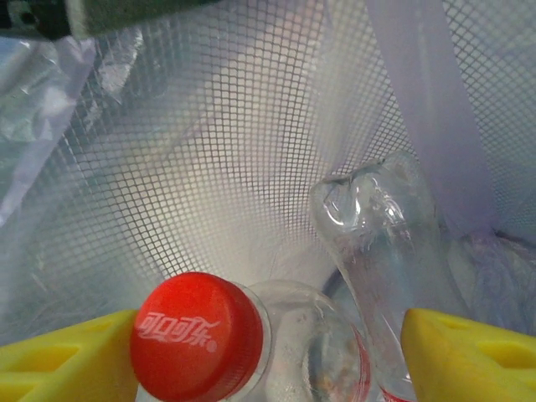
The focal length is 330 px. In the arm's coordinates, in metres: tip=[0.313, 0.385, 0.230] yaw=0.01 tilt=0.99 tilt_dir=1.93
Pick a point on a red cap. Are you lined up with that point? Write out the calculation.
Red cap: pixel (196, 338)
Spot straight below the gripper: (274, 326)
Offset right in the image ~ -0.007 m
Offset up in the image ~ -0.004 m
Image right, in the arm's axes = (cos(yaw), sin(yaw)) = (cos(0.01), sin(0.01)) = (1.000, 0.010)
Image up, in the arm's axes = (-sin(yaw), cos(yaw)) = (-0.010, 1.000)
Move = offset right * image right + offset up * image up = -0.007 * (1.000, 0.010) + (-0.004) * (-0.010, 1.000) = (-0.007, -0.004) m
Target = tip + move = (0.313, 0.385) + (-0.007, -0.004) = (0.306, 0.381) m
Distance to move = sqrt((-0.007)**2 + (-0.004)**2) = 0.008 m
Lined up (within 0.02 m)? 0.008 < 0.02, so yes
